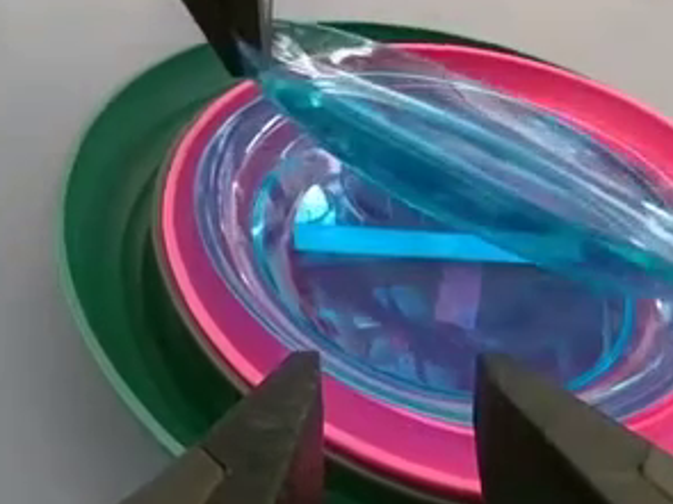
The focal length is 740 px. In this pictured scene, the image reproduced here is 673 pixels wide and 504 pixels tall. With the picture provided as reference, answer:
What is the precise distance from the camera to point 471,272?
223 millimetres

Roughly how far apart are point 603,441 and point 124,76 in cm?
28.8

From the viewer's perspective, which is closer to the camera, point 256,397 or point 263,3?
point 256,397

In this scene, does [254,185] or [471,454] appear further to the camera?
[254,185]

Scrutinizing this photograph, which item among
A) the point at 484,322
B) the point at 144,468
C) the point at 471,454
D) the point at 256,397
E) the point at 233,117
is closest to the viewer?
the point at 256,397

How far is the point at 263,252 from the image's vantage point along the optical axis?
212 mm

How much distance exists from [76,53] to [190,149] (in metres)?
0.132

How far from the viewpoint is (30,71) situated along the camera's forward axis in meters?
0.309

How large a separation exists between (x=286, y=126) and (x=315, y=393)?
0.551ft

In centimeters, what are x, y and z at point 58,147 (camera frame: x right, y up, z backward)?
(-10.4, 3.9, -27.8)

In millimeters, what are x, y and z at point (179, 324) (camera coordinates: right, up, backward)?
(-39, -18, -186)

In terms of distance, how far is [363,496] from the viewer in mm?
162

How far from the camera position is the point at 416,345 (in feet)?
0.660

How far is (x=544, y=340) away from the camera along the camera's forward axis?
209 mm

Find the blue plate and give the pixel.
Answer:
(519,183)

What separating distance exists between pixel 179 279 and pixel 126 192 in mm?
43

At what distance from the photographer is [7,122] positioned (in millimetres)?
283

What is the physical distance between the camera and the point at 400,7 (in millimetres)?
421
